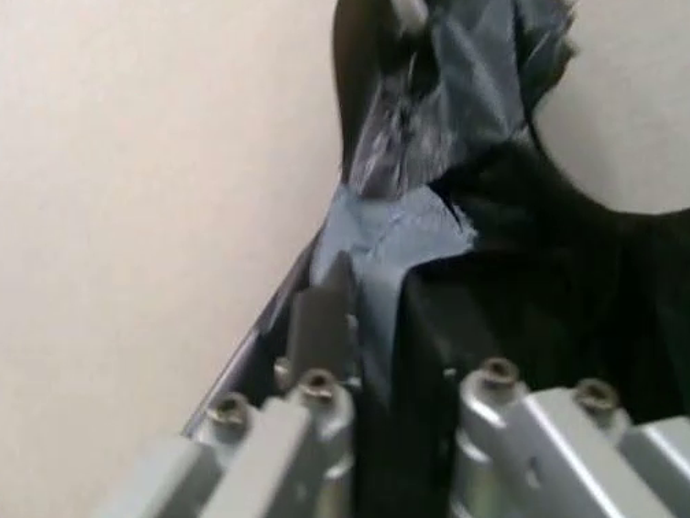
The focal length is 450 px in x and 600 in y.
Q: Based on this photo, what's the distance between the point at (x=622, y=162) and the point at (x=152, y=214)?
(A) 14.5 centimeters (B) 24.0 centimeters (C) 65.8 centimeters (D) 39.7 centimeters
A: B
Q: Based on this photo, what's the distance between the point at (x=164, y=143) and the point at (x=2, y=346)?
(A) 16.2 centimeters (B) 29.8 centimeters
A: B
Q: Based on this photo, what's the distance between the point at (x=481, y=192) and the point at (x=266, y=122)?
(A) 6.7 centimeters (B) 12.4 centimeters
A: B
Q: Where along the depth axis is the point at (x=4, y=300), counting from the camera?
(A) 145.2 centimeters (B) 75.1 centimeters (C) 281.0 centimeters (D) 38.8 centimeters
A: D
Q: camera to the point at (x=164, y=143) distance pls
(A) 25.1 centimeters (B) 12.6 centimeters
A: A
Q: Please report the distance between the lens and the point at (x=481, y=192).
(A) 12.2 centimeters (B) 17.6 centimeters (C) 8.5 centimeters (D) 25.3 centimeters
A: A
